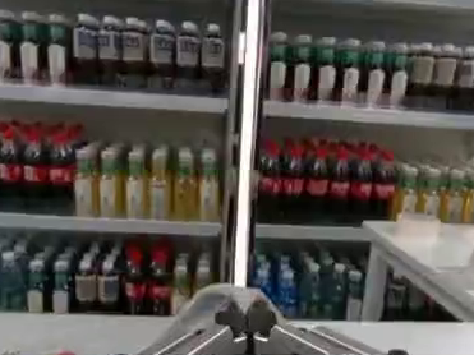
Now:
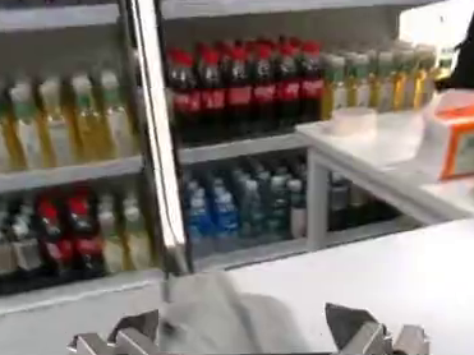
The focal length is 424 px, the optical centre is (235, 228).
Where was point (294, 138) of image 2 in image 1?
[360, 231]
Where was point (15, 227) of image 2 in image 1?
[104, 263]
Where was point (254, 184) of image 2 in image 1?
[317, 267]
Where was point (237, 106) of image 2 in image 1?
[313, 195]
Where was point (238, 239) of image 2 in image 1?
[294, 314]
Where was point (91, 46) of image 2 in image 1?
[198, 127]
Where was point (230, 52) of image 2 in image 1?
[314, 150]
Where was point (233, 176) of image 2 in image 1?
[299, 257]
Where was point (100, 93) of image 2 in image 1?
[199, 166]
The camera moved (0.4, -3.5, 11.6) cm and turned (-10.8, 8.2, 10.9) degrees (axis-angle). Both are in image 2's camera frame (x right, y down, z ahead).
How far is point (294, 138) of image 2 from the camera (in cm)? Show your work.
In image 1: (360, 231)
Lens distortion: small
Without the rotation = (360, 231) rotated by (10.8, -8.2, -10.9) degrees = (289, 134)
Disparity in x = 289 − 294 = -5 px, too small to triangulate
Estimated depth ≈ 117.4 cm
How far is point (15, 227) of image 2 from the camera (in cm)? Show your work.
In image 1: (104, 263)
Lens distortion: small
Without the rotation = (104, 263) rotated by (10.8, -8.2, -10.9) degrees = (37, 214)
Disparity in x = 37 − 15 = 22 px
Pixels from centre = 37 − 235 = -198 px
Depth = (focal length × move right − pixels from centre × move ahead) / disparity = (424 × 0.4 − (-198) × 11.6) / 22 = (169.6 − (-2296.8)) / 22 = 2466.4 / 22 = 112.1 cm
